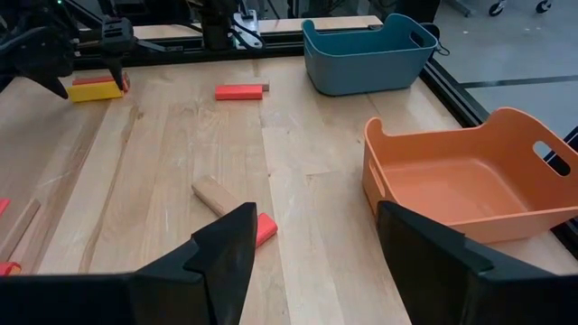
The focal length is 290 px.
> What's the range from the camera to the spot at pixel <311, 150>? (Unit: cm) Just the number.
39.7
> Determine whether the spot at pixel <412, 112> is positioned at a distance of less than 100 cm from the camera.
Yes
> depth from camera for the spot at pixel <494, 19>
(Unit: cm) Just the number.
290.5
> How far away does the spot at pixel <98, 171> sit from the point where this was shot? (Unit: cm) Just the number.
36.4
> distance camera the spot at pixel <344, 58>
(Unit: cm) Just the number.
42.4
> How far from the spot at pixel <98, 171> is the spot at pixel <166, 103>? (Unit: cm) Just the number.
15.0
> how far away is the spot at pixel <166, 103> from the camera in this shot
(Unit: cm) Just the number.
46.2
> Give the depth of the spot at pixel <239, 15> relative to the camera. (Unit: cm) Just the number.
59.4
